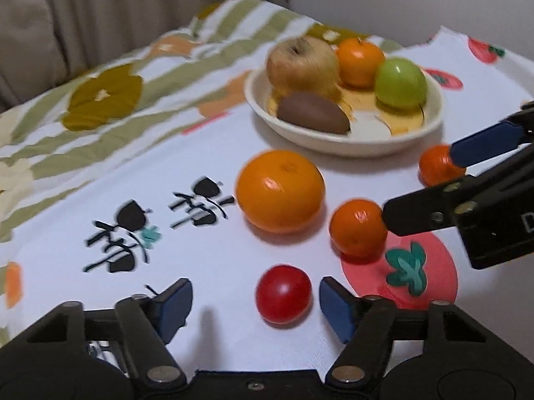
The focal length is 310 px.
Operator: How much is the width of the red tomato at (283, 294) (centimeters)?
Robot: ~3.3 centimeters
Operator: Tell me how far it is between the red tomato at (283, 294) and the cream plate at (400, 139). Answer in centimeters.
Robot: ~14.6 centimeters
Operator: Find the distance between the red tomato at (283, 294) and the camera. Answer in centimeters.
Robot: ~16.3 centimeters
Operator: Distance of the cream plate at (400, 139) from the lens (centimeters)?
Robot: ~21.3 centimeters
